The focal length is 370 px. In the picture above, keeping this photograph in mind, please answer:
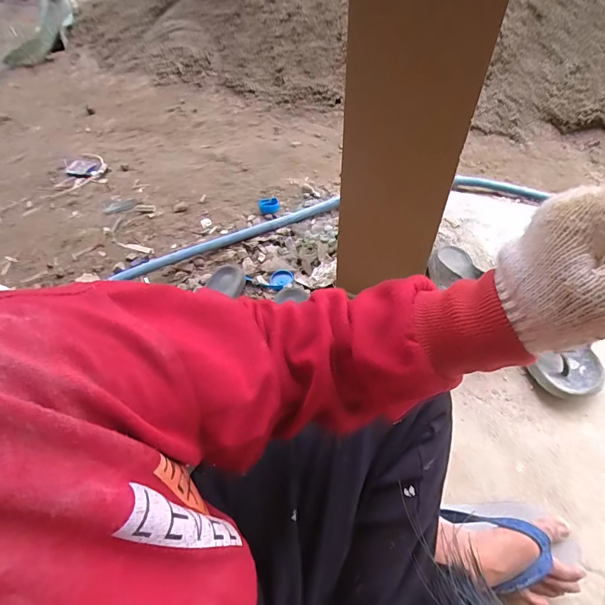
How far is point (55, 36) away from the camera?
6.631 ft

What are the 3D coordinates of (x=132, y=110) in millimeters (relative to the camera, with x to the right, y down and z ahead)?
(-665, -751, 1459)

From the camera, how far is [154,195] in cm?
111.6

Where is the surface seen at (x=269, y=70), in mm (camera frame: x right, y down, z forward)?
(-118, -835, 1338)

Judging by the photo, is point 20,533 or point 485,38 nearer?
point 20,533

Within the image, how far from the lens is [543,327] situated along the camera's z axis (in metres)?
0.197

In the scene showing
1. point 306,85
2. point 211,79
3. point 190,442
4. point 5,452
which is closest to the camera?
point 5,452

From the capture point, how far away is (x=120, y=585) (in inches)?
6.57

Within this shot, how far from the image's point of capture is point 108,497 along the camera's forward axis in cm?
15.9

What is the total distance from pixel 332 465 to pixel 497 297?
26.9cm

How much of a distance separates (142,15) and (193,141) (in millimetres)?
770

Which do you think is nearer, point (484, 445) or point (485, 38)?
point (485, 38)

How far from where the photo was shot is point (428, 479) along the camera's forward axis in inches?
16.02

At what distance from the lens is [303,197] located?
104.8 centimetres

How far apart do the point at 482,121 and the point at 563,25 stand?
0.366 metres

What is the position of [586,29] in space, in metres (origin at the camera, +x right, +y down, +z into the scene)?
(0.850, -0.815, 1.113)

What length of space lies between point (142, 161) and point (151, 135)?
0.195m

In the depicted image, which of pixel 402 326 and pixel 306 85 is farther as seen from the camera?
pixel 306 85

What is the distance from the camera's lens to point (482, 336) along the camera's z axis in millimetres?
219

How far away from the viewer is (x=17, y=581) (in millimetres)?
134

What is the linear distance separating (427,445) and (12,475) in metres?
0.385

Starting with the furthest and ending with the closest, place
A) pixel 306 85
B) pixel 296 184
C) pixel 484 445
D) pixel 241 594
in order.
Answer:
1. pixel 306 85
2. pixel 296 184
3. pixel 484 445
4. pixel 241 594

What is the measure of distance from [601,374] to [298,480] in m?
0.540
